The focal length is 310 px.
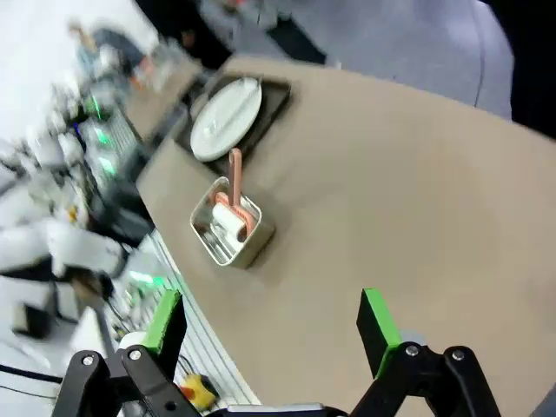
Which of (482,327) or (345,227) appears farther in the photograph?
(345,227)

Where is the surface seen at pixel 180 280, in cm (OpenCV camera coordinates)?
(-30.4, 20.4, 92.0)

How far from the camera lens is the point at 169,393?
0.244 ft

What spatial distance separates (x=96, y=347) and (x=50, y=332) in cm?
204.0

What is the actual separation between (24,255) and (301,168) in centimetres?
80.0

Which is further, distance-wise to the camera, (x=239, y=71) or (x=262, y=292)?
(x=239, y=71)

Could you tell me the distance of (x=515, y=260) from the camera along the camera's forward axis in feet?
1.044

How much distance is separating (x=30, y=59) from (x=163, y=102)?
2.927 metres

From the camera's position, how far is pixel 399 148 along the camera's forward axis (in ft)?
1.590

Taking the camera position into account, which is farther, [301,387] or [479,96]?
[479,96]

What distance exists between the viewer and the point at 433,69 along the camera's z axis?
59.63 inches

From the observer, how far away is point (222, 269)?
2.027 feet

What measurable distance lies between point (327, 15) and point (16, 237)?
272.8 centimetres

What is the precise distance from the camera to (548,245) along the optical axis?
0.293m

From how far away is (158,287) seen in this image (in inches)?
37.85

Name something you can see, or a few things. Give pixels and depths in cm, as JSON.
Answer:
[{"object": "steel pan", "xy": [228, 228], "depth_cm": 60.1}, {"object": "table", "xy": [390, 190], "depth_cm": 46.8}]

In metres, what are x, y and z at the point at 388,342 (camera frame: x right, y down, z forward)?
(0.037, 0.044, 0.096)

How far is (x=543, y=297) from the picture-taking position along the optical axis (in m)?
0.278
